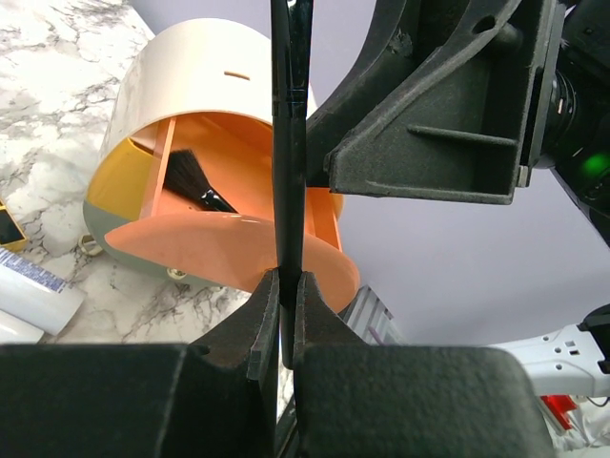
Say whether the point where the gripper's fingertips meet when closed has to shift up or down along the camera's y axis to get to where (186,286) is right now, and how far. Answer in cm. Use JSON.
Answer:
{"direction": "down", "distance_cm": 4.8}

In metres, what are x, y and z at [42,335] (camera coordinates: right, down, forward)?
(-0.220, 0.084, 0.305)

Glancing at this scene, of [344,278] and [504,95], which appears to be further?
[344,278]

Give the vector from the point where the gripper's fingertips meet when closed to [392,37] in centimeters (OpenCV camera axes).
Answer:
(4.4, -10.5, 1.4)

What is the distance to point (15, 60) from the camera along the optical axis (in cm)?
45.5

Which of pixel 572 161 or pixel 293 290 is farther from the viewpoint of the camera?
pixel 572 161

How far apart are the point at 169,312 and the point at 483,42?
0.406 meters

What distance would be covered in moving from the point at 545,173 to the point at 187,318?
56.8 centimetres

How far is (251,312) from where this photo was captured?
0.100m

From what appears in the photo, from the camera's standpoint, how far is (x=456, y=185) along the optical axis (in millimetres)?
145

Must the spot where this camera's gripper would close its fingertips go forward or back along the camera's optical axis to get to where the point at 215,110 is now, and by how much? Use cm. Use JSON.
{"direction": "forward", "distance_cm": 12.7}

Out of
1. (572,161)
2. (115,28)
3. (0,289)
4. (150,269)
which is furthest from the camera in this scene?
(115,28)

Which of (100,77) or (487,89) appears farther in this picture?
(100,77)

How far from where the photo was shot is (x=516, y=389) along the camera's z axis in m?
0.032

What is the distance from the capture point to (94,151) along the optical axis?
47.0 cm

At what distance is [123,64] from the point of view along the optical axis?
0.599m

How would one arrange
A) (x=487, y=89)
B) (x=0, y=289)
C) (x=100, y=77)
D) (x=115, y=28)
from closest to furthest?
(x=487, y=89)
(x=0, y=289)
(x=100, y=77)
(x=115, y=28)

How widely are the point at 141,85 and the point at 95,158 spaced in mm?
182

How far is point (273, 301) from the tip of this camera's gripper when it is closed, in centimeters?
3.9

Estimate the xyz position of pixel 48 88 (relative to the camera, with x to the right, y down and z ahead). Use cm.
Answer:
(-33.0, -18.4, 46.9)

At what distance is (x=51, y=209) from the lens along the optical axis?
392 mm

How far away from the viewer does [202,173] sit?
0.289 meters

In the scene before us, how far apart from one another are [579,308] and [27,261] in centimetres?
79.6

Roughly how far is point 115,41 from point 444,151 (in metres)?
0.670

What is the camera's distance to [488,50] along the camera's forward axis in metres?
0.139

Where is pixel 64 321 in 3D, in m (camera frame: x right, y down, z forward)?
(-0.207, 0.074, 0.314)

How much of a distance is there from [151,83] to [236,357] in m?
0.318
